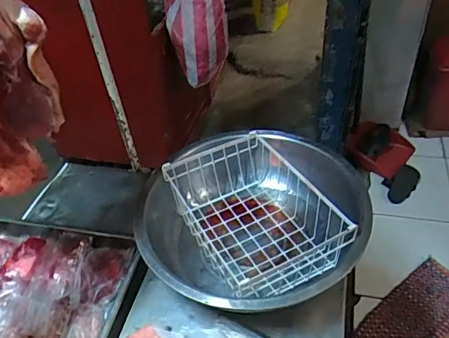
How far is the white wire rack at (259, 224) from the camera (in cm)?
90.3
